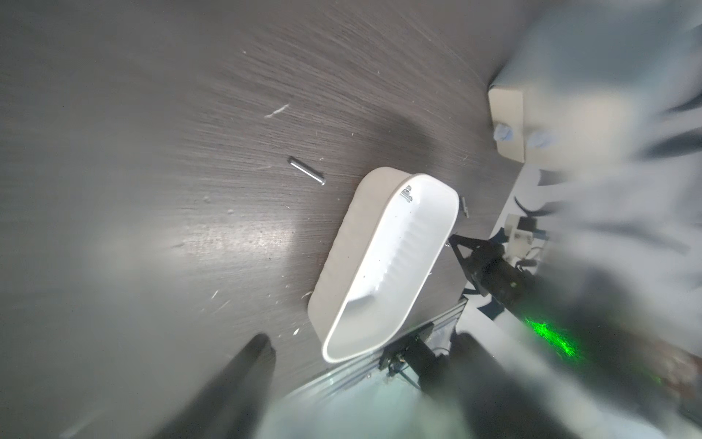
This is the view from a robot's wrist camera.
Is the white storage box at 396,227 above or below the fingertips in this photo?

In the photo, the white storage box at 396,227 is above the fingertips.

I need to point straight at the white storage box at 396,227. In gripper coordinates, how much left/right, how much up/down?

To center the white storage box at 396,227 on the tool axis, the gripper moves 6.3 cm to the right and 9.4 cm down.

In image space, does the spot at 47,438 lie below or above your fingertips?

The spot at 47,438 appears below the fingertips in the photo.

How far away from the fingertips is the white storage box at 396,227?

The gap between the jaw tips and the white storage box at 396,227 is about 28.2 cm.

